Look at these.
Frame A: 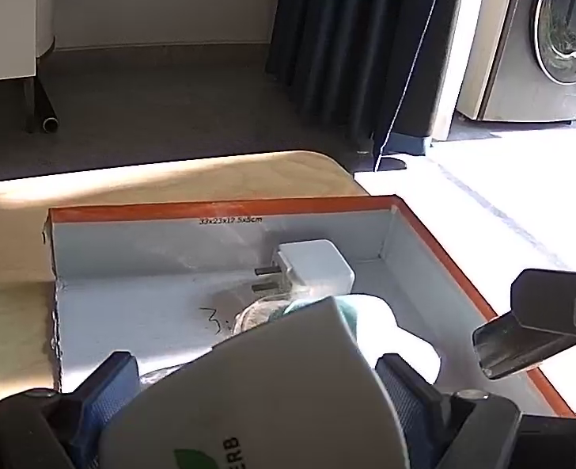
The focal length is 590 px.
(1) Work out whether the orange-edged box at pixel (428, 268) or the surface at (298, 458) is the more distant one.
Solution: orange-edged box at pixel (428, 268)
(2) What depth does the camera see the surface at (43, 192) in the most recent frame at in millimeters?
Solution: 360
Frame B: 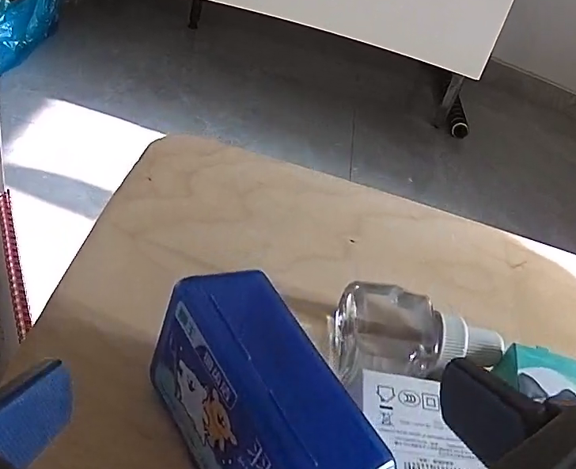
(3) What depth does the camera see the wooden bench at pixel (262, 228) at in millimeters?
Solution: 269
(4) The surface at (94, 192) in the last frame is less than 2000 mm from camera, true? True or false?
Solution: true
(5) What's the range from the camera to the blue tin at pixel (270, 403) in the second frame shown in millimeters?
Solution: 146
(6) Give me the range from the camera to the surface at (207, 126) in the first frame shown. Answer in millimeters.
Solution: 1248
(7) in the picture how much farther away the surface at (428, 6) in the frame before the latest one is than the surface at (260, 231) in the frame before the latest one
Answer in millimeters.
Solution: 703
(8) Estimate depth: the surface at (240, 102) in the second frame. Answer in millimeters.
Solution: 1005
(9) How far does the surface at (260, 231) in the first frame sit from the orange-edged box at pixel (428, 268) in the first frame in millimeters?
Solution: 92
